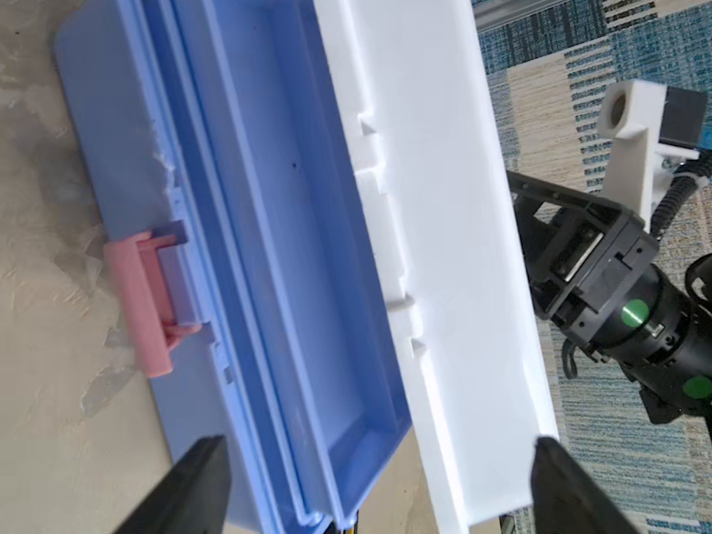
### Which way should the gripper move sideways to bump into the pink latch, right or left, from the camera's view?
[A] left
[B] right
A

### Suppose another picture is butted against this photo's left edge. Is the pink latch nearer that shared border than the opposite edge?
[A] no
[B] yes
B

